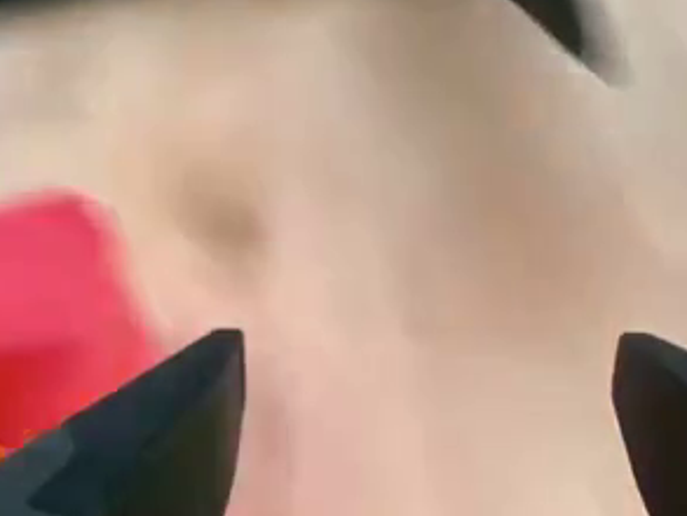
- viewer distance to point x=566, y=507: 23 centimetres
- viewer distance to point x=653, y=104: 33 centimetres
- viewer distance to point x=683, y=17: 36 centimetres
